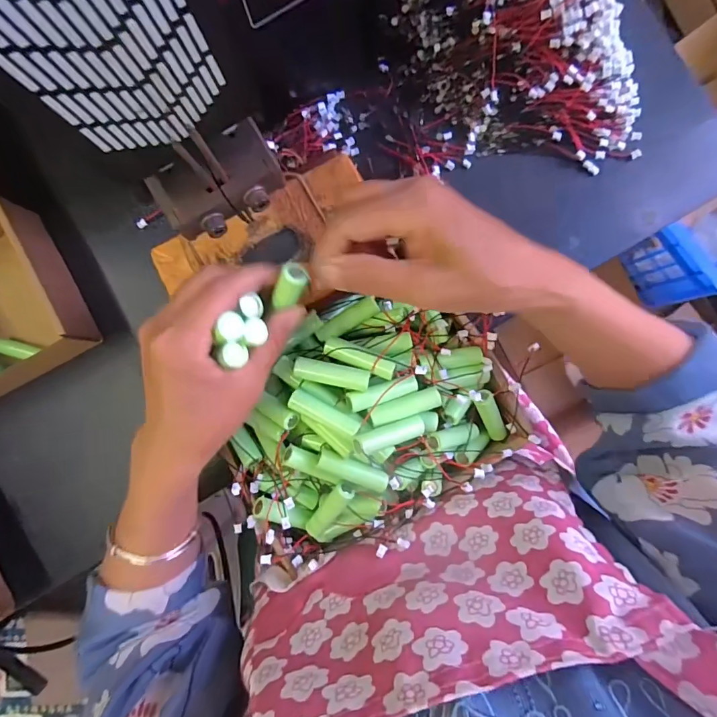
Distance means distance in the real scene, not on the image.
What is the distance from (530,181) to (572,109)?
0.063 m

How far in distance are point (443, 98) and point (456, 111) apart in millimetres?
19

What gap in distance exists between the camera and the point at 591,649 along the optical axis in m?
0.179

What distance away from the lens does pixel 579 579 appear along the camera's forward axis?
20.7cm

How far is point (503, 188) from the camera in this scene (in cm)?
39.7

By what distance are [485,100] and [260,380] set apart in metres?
0.308

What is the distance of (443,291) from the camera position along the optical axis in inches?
8.24

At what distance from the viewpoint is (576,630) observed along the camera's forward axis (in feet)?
0.625

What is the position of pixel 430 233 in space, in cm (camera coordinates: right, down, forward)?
(3.5, -6.0, 20.5)

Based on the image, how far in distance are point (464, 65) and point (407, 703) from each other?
43.2 cm

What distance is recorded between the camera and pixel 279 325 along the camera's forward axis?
0.790ft

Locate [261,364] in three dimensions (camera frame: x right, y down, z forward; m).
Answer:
(-0.055, 0.004, 0.240)

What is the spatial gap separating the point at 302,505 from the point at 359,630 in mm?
103

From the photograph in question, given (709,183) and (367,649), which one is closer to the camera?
(367,649)

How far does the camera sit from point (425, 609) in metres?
0.218

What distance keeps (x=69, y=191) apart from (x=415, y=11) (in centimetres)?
33.7

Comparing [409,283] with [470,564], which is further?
[470,564]

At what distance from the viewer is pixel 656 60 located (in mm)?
360

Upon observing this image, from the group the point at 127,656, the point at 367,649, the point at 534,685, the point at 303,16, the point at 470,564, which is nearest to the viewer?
the point at 534,685

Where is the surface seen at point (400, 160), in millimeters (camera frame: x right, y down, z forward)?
(38, -177, 383)

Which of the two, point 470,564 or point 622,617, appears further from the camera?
point 470,564

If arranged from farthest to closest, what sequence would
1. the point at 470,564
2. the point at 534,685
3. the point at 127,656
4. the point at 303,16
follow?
the point at 303,16, the point at 127,656, the point at 470,564, the point at 534,685

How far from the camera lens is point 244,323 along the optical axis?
0.730 feet
